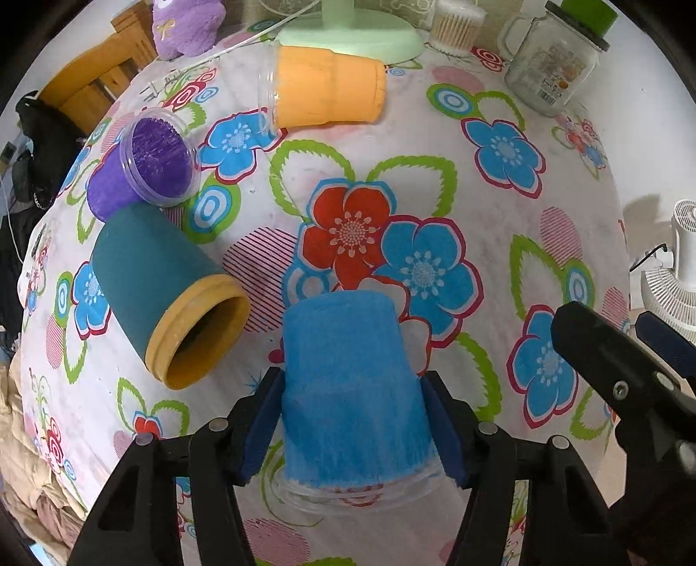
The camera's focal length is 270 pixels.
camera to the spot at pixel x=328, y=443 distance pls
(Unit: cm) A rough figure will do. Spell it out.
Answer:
nine centimetres
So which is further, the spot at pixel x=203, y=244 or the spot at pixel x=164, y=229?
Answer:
the spot at pixel x=203, y=244
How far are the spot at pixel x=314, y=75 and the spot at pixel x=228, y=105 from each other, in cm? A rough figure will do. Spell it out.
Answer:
twelve centimetres
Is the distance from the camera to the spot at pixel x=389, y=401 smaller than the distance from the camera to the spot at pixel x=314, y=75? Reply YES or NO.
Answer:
YES
